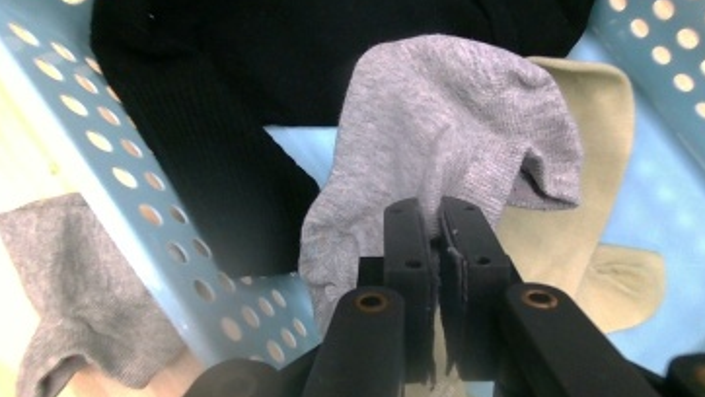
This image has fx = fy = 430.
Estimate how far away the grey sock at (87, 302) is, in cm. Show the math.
Actual size ≈ 8.1 cm
Edge pixels: (68, 194), (100, 369)
Size in pixels = √((100 − 68)² + (369 − 194)²) = 178 px
Distance from the camera = focal length × actual size / size in pixels = 430 × 8.1 / 178 = 19.6 cm
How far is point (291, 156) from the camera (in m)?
0.200
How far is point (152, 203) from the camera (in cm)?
14.0
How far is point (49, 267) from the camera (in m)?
0.180
